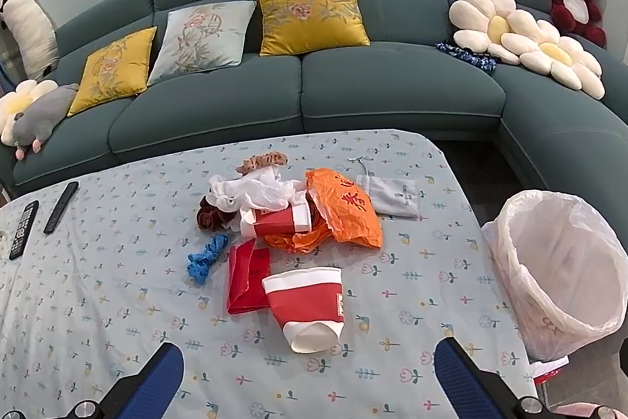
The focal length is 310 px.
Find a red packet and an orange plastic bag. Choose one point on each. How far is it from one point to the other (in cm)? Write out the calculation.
Red packet: at (250, 291), depth ≈ 36.2 cm
Orange plastic bag: at (346, 209), depth ≈ 38.3 cm
Offset across the image ≈ 15.2 cm
Depth offset = 38.3 − 36.2 = 2.1 cm
Distance = √(offset across the image² + depth offset²) = √(15.2² + 2.1²) = 15.3 cm
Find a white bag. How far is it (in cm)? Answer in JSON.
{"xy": [561, 261], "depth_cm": 42.2}
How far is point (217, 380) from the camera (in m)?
0.307
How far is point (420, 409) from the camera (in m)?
0.267
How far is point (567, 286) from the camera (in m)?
0.411
